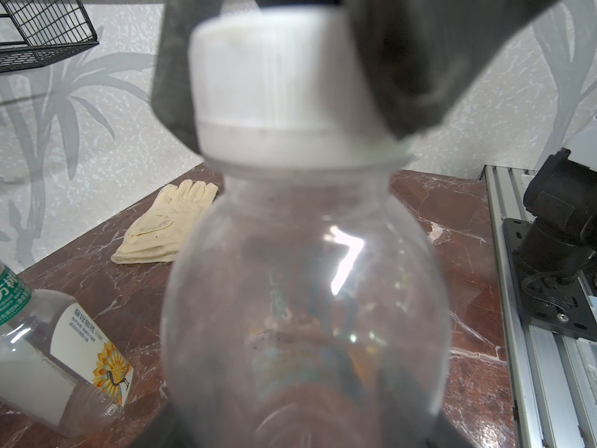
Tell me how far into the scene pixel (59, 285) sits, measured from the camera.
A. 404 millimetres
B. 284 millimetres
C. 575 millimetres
A. 404 millimetres
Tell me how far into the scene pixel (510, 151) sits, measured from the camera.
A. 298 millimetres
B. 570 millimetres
B. 570 millimetres
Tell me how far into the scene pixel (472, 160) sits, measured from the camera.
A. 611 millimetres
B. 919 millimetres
A. 611 millimetres
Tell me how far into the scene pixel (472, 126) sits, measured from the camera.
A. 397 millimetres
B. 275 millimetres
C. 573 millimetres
C. 573 millimetres
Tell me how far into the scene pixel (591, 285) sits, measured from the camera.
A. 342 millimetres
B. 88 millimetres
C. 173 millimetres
A. 342 millimetres
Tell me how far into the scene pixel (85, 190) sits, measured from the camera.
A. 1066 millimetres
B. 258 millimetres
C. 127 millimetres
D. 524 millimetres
D. 524 millimetres
